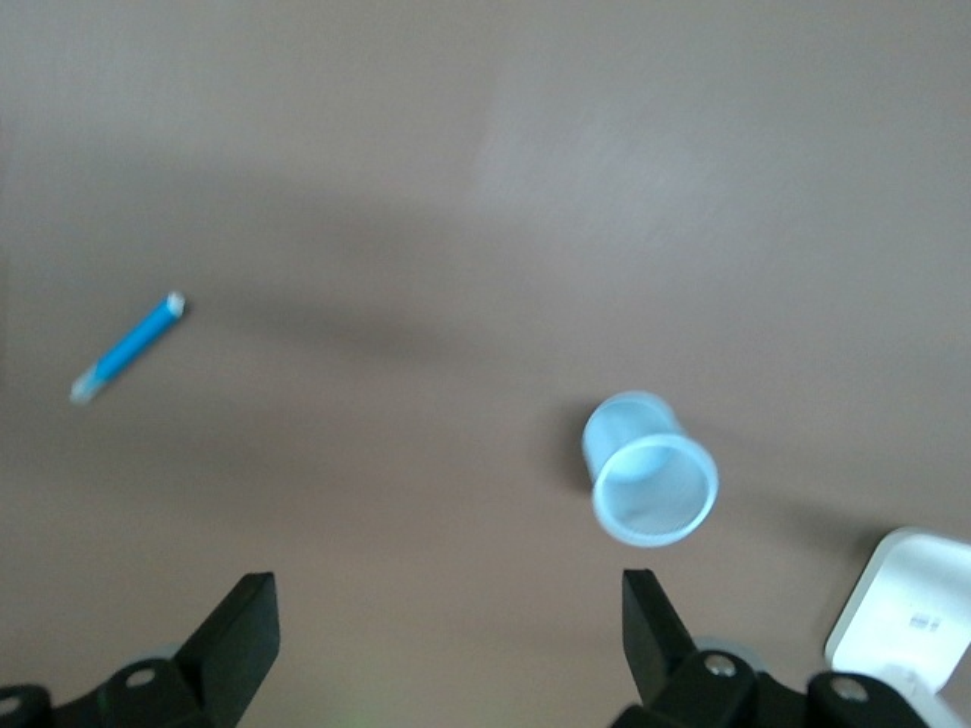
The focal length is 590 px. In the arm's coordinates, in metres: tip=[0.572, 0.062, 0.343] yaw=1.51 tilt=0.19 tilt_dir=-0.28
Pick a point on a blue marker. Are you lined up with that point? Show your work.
Blue marker: at (170, 310)
Going straight down, the gripper lands at: (488, 314)
Error right in the picture ≈ -0.266 m
Error up in the picture ≈ 0.009 m
Picture right, in the arm's axes = (cos(yaw), sin(yaw)) = (cos(1.51), sin(1.51)) = (0.061, 0.998)
Picture up, in the arm's axes = (-sin(yaw), cos(yaw)) = (-0.998, 0.061)
Move = error right × picture right + error up × picture up = -0.266 × (0.061, 0.998) + 0.009 × (-0.998, 0.061) = (-0.025, -0.265) m
Goal = tip + move = (0.572, 0.062) + (-0.025, -0.265) = (0.547, -0.203) m
Length of the move = √((-0.025)² + (-0.265)²) = 0.266 m
Lined up (within 0.02 m)? 0.266 ≥ 0.02, so no
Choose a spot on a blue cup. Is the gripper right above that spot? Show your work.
Blue cup: at (656, 478)
Going straight down, the gripper lands at: (488, 314)
Error right in the picture ≈ 0.145 m
Error up in the picture ≈ -0.139 m
Picture right, in the arm's axes = (cos(yaw), sin(yaw)) = (cos(1.51), sin(1.51)) = (0.061, 0.998)
Picture up, in the arm's axes = (-sin(yaw), cos(yaw)) = (-0.998, 0.061)
Move = error right × picture right + error up × picture up = 0.145 × (0.061, 0.998) + (-0.139) × (-0.998, 0.061) = (0.148, 0.136) m
Goal = tip + move = (0.572, 0.062) + (0.148, 0.136) = (0.720, 0.198) m
Length of the move = √(0.148² + 0.136²) = 0.201 m
Lined up (within 0.02 m)? 0.201 ≥ 0.02, so no
